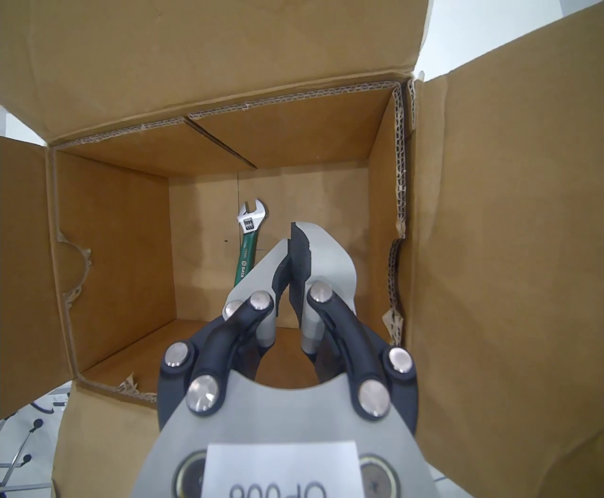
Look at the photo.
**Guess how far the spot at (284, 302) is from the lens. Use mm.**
about 319 millimeters

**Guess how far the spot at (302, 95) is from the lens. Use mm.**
about 141 millimeters

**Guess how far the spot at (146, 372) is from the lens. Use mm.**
about 231 millimeters

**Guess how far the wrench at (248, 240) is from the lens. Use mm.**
about 314 millimeters

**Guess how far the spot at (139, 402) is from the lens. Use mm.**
about 194 millimeters

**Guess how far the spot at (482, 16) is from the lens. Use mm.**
about 235 millimeters

